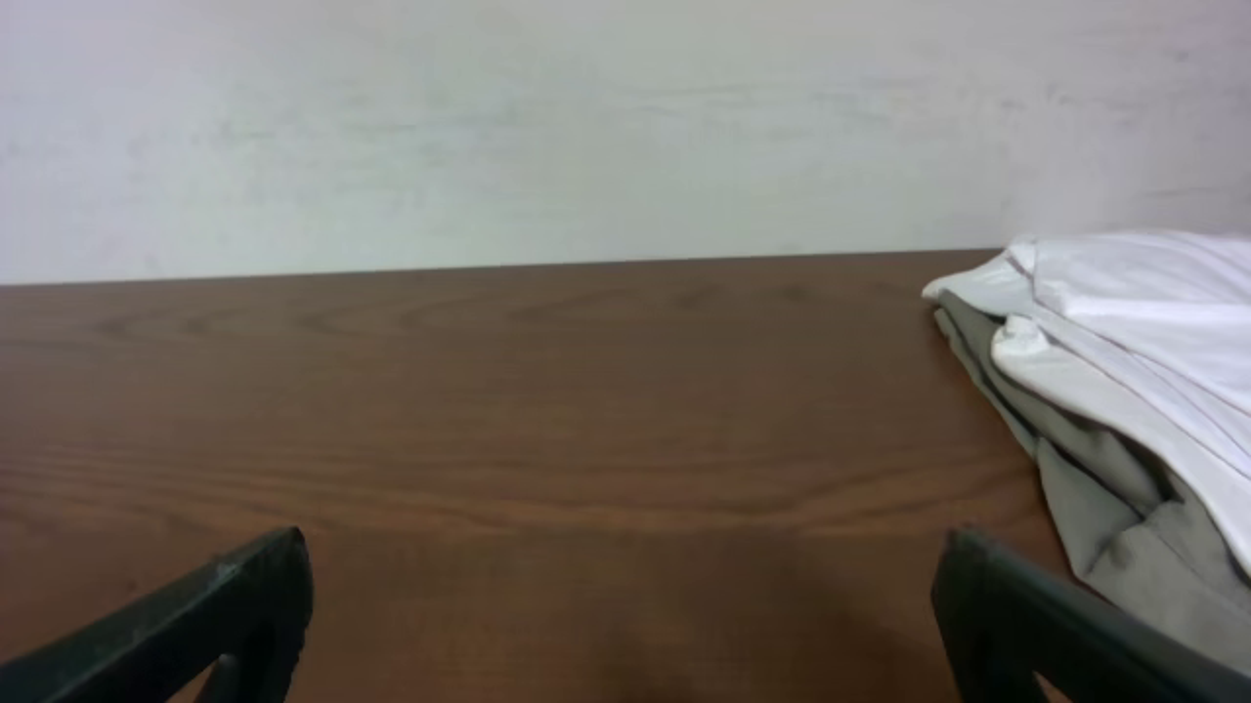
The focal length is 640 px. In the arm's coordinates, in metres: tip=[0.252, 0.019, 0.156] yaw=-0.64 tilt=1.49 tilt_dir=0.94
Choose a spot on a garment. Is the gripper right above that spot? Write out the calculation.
Garment: pixel (1144, 545)
Where the gripper would land: below the picture
Gap right in the picture ≈ 0.201 m
Gap up in the picture ≈ 0.121 m
Picture right, in the arm's axes = (cos(yaw), sin(yaw)) = (cos(-0.64), sin(-0.64)) = (0.802, -0.597)
Picture up, in the arm's axes = (-sin(yaw), cos(yaw)) = (0.597, 0.802)
Move = gap right × picture right + gap up × picture up = 0.201 × (0.802, -0.597) + 0.121 × (0.597, 0.802) = (0.233, -0.023) m
Goal = tip + move = (0.252, 0.019) + (0.233, -0.023) = (0.485, -0.004) m
Length of the move = √(0.233² + (-0.023)²) = 0.234 m
Lined up (within 0.02 m)? 0.234 ≥ 0.02, so no
